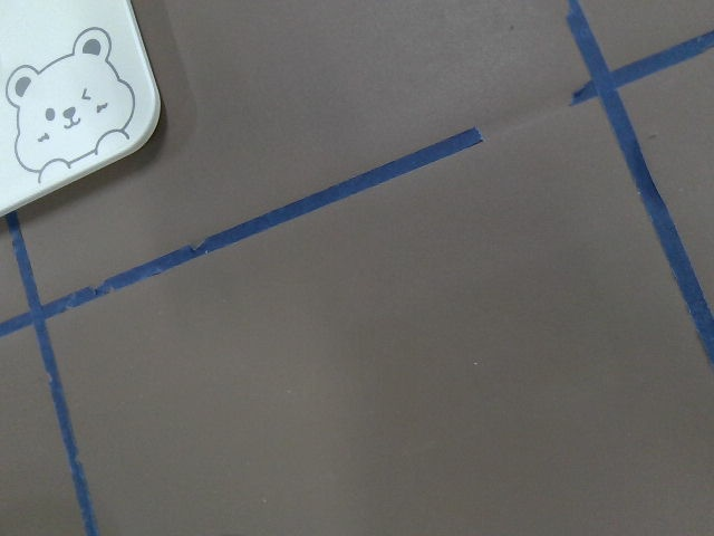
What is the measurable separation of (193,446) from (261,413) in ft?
0.17

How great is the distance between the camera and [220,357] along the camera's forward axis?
1.092 ft

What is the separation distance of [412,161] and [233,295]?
141 mm

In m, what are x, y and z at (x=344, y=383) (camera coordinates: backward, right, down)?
(-0.314, -0.009, 0.071)

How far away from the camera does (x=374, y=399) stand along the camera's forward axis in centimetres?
30.9

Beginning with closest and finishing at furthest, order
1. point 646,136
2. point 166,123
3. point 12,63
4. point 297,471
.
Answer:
point 646,136 → point 297,471 → point 166,123 → point 12,63

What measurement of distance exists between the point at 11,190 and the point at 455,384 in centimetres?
34.0

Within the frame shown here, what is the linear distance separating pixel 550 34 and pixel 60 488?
0.43 metres

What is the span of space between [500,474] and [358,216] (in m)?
0.17

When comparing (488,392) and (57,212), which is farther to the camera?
(57,212)

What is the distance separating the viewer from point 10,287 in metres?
0.37

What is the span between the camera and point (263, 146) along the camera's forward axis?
0.33 m

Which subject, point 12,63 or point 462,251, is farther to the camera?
point 12,63

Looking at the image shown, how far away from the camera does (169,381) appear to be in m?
0.34

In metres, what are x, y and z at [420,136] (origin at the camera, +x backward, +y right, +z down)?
(-0.311, 0.037, -0.078)

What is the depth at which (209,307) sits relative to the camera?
33.6 cm

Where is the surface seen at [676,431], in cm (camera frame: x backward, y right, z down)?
(-27.2, 16.8, 8.7)

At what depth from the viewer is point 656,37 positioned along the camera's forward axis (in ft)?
0.93

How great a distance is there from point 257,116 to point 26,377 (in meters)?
0.25

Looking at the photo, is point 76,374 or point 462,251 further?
point 76,374

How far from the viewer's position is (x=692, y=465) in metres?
0.27

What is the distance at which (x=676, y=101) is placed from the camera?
0.918ft

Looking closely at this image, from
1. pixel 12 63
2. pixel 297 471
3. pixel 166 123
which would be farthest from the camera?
pixel 12 63
